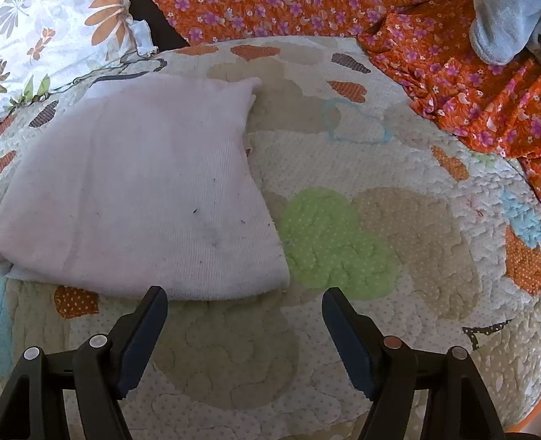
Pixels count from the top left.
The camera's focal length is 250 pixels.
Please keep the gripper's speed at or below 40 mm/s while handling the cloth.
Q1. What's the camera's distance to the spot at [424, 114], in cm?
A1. 29.5

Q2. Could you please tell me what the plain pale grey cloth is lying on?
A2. It is lying on a larger patterned fabric with leaf and blob shapes.

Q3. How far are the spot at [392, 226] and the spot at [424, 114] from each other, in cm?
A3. 23.1

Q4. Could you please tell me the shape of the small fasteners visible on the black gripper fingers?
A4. Small and round

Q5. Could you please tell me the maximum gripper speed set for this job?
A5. The maximum gripper speed is 40 mm/s.

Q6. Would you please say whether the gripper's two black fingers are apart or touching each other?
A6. The two black fingers are apart.

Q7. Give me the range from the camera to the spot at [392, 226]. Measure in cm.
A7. 18.2

